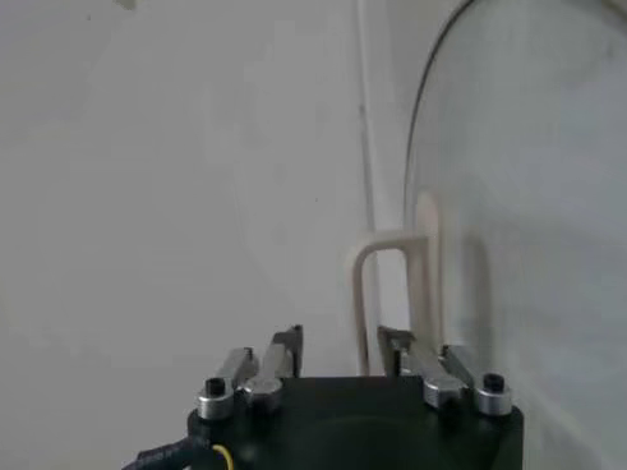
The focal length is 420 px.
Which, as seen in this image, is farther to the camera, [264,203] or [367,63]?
[264,203]

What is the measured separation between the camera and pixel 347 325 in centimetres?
57.5

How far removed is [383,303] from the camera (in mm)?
536

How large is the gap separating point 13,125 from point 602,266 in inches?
24.28

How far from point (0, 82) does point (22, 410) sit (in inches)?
16.99

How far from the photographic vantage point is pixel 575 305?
5.54 inches

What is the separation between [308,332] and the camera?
22.67 inches

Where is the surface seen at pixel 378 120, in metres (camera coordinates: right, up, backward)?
(0.071, 0.124, -0.456)

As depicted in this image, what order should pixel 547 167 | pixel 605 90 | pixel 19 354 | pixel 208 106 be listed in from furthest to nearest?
pixel 19 354 > pixel 208 106 > pixel 547 167 > pixel 605 90

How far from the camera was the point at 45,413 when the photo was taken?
57.8cm

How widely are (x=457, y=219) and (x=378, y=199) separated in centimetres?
26.5

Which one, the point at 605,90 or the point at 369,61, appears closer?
the point at 605,90

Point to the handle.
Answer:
(420, 288)

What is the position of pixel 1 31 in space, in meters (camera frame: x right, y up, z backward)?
(-0.367, 0.239, -0.496)

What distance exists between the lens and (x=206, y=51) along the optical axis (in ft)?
1.68

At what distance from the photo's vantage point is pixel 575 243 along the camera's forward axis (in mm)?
138

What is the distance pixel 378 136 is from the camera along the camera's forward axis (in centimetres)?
46.5

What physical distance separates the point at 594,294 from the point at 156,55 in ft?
1.73
